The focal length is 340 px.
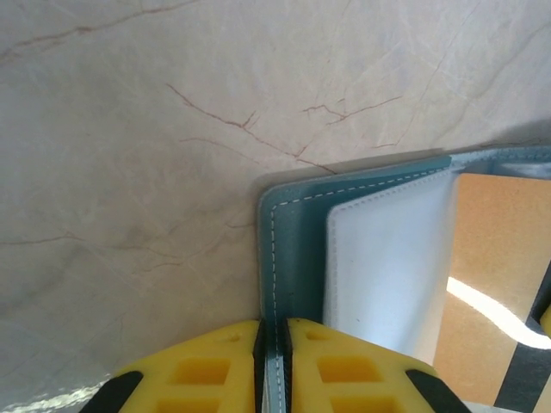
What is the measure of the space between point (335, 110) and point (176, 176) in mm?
38

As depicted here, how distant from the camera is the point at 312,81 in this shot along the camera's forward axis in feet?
0.232

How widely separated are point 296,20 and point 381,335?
9.2 centimetres

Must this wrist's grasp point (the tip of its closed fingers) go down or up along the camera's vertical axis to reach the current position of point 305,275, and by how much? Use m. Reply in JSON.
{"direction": "up", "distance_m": 0.018}

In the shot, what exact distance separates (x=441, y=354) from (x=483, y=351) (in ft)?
0.045

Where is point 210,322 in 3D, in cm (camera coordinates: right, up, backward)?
(-1.5, -2.8, -8.4)

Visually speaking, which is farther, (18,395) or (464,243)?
(464,243)

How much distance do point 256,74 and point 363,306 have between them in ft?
0.230

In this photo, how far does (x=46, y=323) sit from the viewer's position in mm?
66

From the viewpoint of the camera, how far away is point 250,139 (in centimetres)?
7.0

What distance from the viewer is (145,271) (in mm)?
71

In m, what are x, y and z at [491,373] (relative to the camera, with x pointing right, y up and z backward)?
(0.079, -0.060, -0.120)

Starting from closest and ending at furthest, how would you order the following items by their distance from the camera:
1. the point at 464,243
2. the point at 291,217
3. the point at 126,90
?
the point at 126,90 < the point at 291,217 < the point at 464,243

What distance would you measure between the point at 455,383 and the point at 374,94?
0.362 feet

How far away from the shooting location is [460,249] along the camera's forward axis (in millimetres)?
106

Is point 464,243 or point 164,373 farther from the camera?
point 464,243

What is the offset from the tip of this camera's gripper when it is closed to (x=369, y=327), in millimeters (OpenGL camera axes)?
(29, -1, -10)

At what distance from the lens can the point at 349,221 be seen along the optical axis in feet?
0.281

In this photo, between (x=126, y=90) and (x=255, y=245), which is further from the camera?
(x=255, y=245)

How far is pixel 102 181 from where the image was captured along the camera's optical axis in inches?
2.40

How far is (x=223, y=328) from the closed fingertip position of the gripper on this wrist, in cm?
1.8

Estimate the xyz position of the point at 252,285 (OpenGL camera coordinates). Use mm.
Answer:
(-4, -19, -85)

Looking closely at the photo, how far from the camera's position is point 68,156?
0.057 metres

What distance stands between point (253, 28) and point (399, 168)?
2.02 inches

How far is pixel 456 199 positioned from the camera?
101mm

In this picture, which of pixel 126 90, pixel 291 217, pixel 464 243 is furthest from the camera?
pixel 464 243

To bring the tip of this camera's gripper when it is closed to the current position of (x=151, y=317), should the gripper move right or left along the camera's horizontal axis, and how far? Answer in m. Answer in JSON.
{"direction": "left", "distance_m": 0.028}
